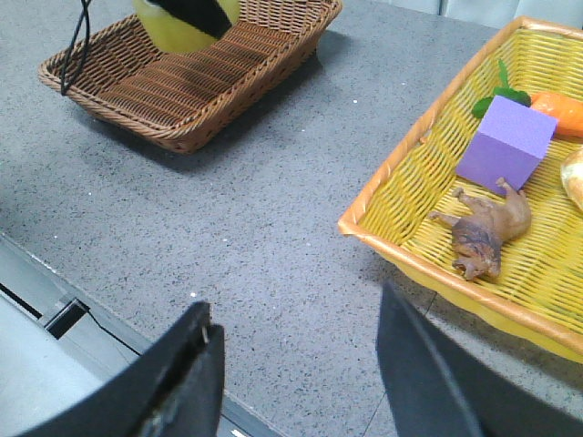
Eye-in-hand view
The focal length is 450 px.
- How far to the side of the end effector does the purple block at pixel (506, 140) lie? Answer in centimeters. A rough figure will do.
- right 18 centimeters
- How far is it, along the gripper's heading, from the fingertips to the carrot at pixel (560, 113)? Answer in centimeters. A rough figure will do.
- 36 centimeters
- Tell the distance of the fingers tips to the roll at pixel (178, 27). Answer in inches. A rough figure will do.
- 17 inches
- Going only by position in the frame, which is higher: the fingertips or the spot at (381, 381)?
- the fingertips
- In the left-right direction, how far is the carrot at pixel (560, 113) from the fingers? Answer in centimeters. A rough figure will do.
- right 27 centimeters
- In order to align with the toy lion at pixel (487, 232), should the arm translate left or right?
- right
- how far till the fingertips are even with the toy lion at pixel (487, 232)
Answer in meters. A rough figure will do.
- 0.24 meters
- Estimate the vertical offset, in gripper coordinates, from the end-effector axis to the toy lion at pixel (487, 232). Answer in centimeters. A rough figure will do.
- down 7 centimeters
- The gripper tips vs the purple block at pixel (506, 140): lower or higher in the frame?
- lower
